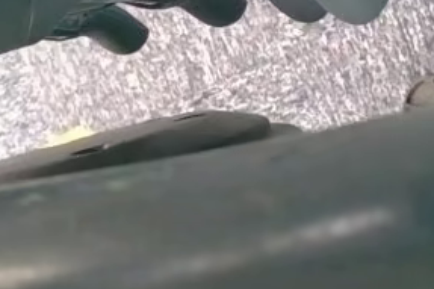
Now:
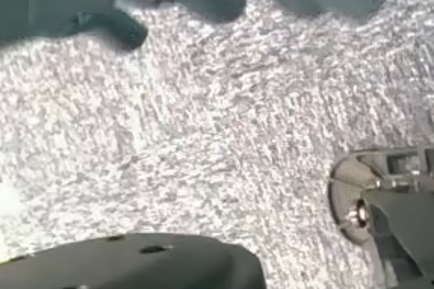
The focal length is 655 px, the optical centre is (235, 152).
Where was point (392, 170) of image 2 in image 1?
out of view
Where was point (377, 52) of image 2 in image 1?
out of view
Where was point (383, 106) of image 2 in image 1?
out of view
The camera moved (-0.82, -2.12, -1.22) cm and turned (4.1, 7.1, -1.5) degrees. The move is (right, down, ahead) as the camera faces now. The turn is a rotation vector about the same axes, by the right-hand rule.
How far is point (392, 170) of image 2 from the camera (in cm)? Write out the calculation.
Same point in image 1: out of view, so can't triangulate
Depth by eye ~ 57.3 cm
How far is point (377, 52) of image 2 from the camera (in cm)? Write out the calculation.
Same point in image 1: out of view, so can't triangulate
Depth by eye ~ 56.2 cm
